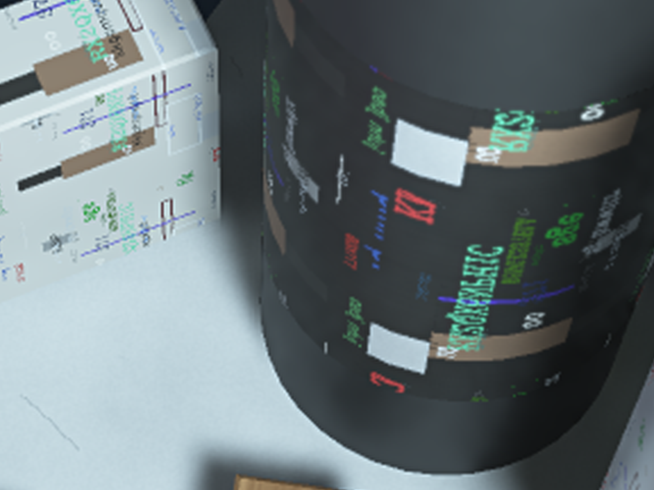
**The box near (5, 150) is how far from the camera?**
42.7 centimeters

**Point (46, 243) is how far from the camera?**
46.7 centimeters

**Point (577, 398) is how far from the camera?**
45.7 centimeters

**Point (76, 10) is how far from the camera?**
43.2 centimeters

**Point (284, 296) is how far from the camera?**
43.7 centimeters

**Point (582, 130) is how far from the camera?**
34.1 centimeters

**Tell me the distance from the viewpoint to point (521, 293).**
39.1 centimeters

